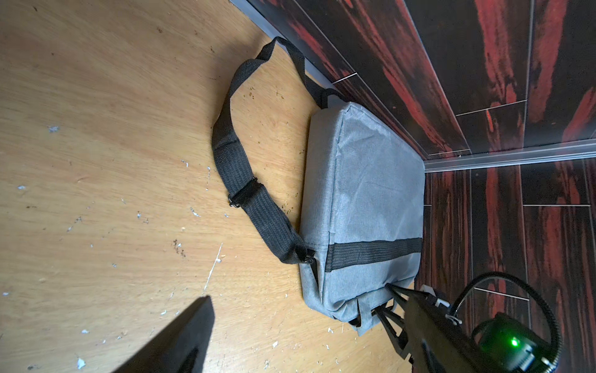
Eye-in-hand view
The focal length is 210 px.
distance from camera to the spot at 503,117	44 centimeters
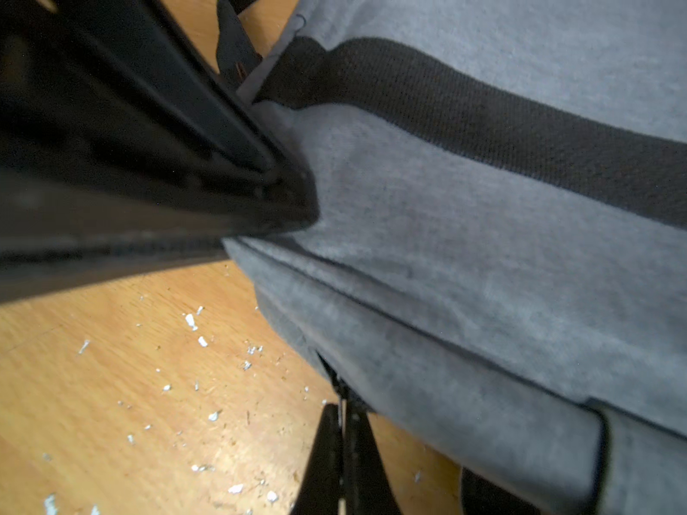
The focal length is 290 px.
distance from camera to the spot at 149,347	18 centimeters
